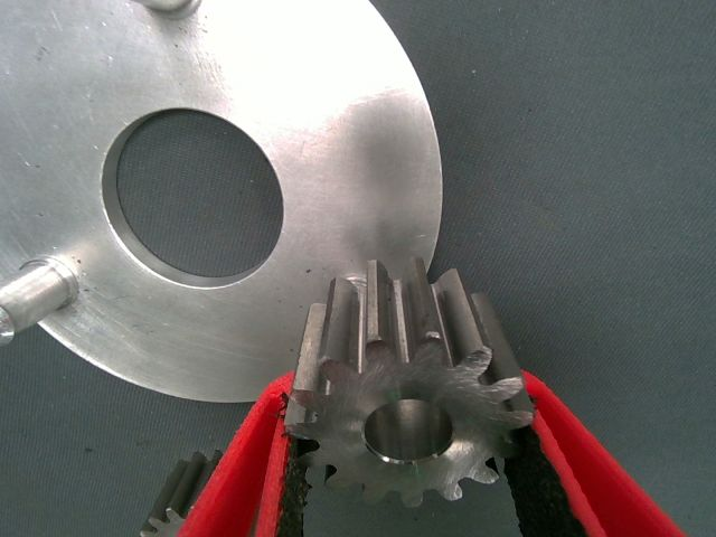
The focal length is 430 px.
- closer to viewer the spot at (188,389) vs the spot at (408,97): The spot at (408,97)
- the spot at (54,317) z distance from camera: 12.5 cm
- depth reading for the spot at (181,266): 12.6 cm
